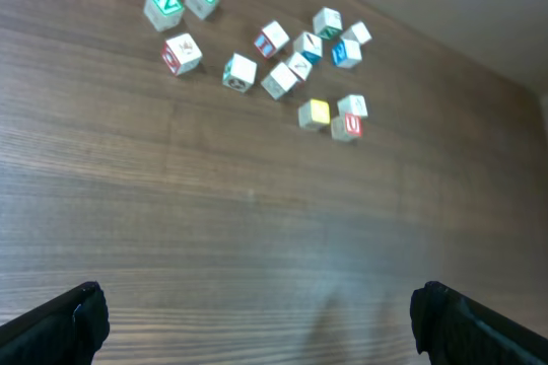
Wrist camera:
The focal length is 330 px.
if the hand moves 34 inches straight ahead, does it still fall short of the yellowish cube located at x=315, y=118 no
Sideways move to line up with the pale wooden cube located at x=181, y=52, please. 9.1 centimeters left
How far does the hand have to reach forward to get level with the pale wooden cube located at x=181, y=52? 31.5 centimeters
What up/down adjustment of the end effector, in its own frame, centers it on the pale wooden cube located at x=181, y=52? 4.3 centimeters up
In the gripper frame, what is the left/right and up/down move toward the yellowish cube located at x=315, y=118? 6.7 centimeters right, then 4.2 centimeters down
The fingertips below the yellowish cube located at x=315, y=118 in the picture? yes
